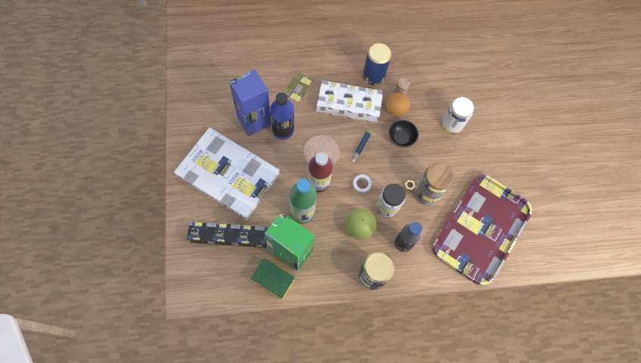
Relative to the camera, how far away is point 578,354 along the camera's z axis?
1.929 metres

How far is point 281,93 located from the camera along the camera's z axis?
1286 mm

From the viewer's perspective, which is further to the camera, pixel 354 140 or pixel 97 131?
pixel 97 131

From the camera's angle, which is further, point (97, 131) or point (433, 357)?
point (97, 131)

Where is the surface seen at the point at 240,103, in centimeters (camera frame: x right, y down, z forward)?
(-19.8, -19.2, 128.4)

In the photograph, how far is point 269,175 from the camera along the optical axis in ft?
4.521

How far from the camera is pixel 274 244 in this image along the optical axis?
1210 mm

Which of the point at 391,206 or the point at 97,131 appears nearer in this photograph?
the point at 391,206

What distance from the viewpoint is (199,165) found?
4.526ft

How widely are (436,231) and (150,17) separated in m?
1.719

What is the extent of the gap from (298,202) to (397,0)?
2.618 feet

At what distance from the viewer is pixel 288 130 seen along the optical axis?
1394mm

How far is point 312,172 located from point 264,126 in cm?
24.4

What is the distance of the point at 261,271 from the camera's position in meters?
1.271

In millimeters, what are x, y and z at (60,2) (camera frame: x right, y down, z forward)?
(-1194, -820, 2373)

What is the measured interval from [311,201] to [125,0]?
1.714 meters

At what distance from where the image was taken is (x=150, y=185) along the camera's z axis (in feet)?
6.837
